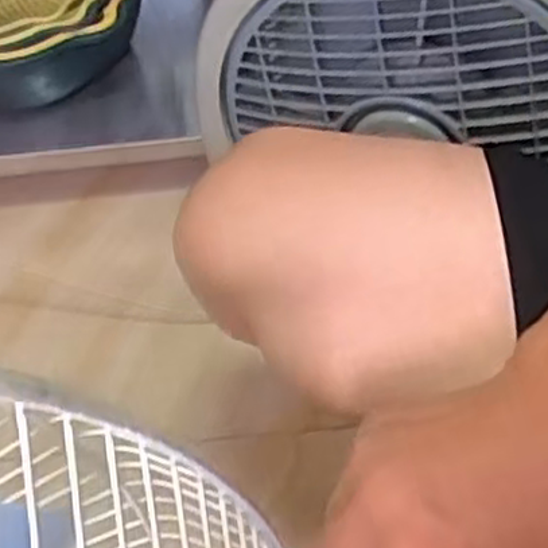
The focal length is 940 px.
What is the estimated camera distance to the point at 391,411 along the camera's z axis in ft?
1.154

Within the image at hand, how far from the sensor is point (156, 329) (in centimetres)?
83.2

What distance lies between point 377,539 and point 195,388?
20.18 inches

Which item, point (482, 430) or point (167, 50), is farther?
point (167, 50)

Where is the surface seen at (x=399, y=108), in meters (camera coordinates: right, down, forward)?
(0.086, -0.114, 0.641)

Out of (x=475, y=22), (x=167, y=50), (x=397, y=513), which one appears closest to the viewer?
(x=397, y=513)

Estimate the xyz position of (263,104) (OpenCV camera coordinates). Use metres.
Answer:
(-0.008, -0.127, 0.693)

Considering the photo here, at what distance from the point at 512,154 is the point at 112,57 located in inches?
16.65

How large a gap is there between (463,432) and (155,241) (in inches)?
23.87

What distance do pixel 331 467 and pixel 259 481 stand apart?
57 mm

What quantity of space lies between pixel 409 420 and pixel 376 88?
1.127 ft

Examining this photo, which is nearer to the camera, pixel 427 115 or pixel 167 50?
pixel 427 115

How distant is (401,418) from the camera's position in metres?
0.349

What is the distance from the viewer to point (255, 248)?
448mm

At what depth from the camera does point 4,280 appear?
876 millimetres

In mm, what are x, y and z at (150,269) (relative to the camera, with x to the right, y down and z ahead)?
(-114, -4, 864)

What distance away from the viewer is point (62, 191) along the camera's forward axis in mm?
926

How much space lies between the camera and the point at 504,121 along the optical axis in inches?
24.40

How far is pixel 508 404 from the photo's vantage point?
0.337m

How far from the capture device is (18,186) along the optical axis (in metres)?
0.908

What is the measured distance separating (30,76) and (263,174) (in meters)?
0.453

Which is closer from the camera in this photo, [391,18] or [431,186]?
[431,186]

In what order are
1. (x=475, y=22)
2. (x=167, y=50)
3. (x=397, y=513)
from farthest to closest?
1. (x=167, y=50)
2. (x=475, y=22)
3. (x=397, y=513)
